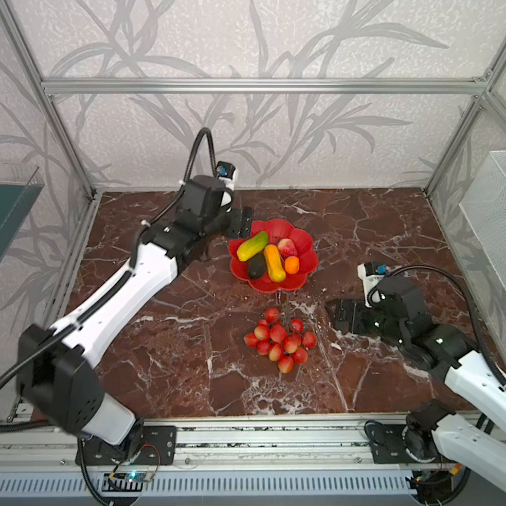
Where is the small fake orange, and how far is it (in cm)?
(291, 264), 99.8 cm
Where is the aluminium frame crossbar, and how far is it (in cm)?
(420, 85), 98.7 cm
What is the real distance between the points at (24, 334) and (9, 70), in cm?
72.4
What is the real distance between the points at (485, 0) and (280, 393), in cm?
102.5
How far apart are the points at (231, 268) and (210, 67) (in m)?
0.541
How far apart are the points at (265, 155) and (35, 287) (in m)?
0.780
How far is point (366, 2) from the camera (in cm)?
83.7
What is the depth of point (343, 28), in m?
0.878
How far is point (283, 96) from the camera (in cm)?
101.9
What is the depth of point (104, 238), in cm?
111.5
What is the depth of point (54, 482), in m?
0.717
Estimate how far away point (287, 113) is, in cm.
105.9
